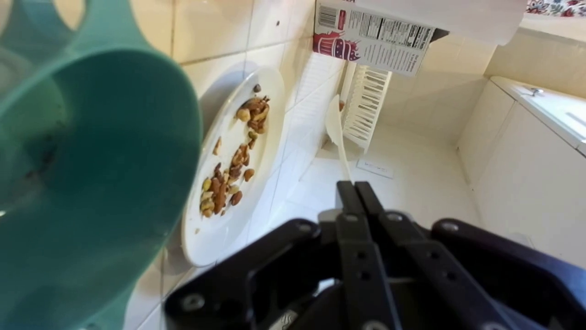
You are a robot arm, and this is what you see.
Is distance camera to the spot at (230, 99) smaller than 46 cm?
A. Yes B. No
A. Yes
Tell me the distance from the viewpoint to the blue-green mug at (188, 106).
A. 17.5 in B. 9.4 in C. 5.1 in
C. 5.1 in
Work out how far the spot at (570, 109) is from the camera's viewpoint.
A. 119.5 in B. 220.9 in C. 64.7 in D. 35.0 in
D. 35.0 in
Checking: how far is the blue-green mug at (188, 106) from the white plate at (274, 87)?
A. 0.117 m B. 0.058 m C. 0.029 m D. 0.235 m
D. 0.235 m
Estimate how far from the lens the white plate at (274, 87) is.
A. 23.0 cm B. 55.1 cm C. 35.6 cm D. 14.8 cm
C. 35.6 cm
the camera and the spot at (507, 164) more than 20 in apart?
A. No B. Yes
B. Yes
